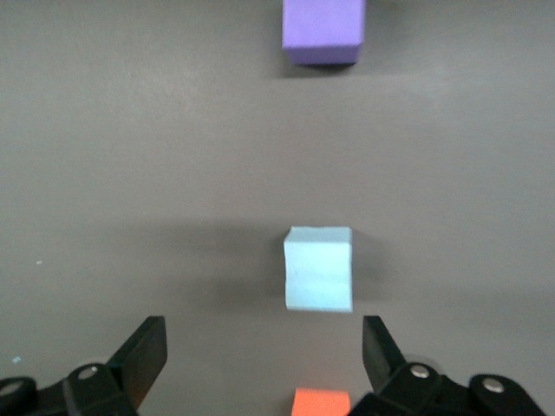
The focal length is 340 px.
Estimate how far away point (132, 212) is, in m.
0.380
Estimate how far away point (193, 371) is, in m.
0.405
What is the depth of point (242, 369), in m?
0.393
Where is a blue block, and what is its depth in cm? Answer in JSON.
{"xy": [318, 269], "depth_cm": 27.7}
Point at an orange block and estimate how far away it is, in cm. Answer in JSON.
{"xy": [321, 403], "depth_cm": 36.3}
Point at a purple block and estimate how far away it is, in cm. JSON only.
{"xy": [322, 30], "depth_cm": 25.7}
